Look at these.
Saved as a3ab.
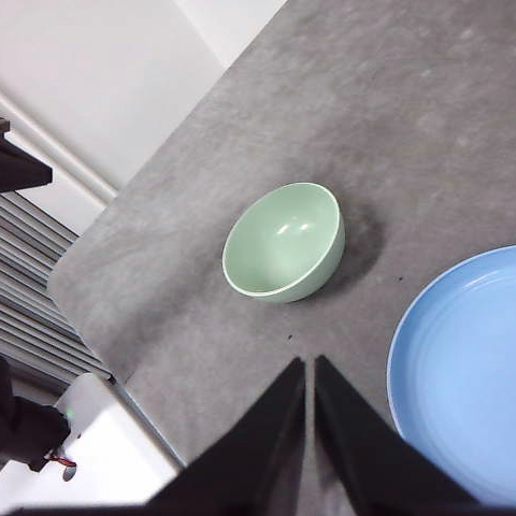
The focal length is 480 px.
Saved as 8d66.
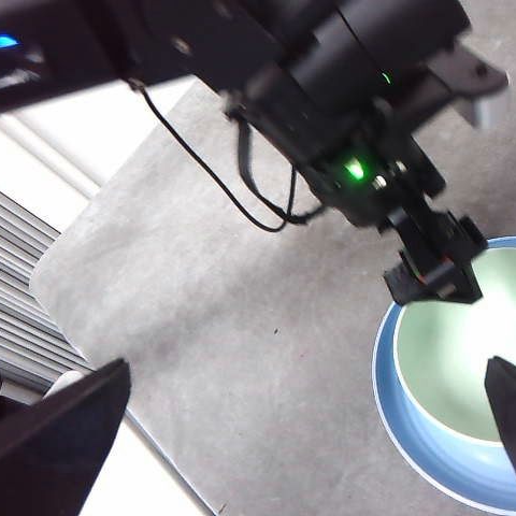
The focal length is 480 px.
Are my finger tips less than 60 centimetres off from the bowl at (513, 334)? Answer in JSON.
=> {"result": true}
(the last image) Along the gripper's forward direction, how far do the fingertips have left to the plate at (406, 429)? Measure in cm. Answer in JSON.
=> {"result_cm": 18.0}
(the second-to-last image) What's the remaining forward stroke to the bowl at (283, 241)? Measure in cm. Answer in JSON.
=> {"result_cm": 42.4}
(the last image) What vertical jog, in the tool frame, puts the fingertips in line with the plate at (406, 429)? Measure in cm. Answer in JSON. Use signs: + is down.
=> {"down_cm": 17.3}
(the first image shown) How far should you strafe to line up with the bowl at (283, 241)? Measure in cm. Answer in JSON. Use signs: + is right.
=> {"right_cm": -2.8}
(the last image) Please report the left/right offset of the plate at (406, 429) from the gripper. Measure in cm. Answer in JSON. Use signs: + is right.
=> {"right_cm": 7.2}
